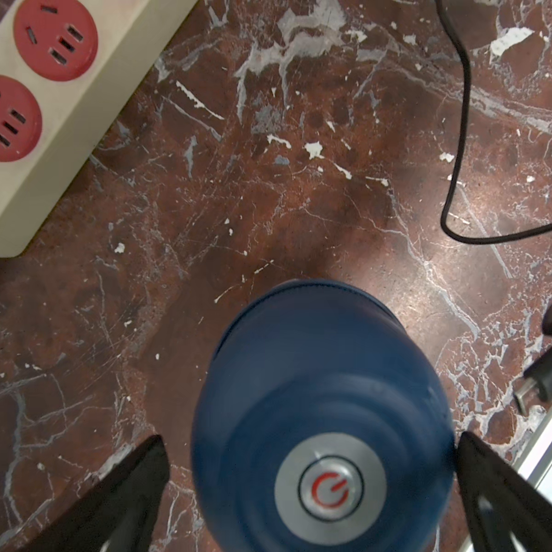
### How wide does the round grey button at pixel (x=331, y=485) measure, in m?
0.017 m.

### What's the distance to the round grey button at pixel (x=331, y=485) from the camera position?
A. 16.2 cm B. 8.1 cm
B.

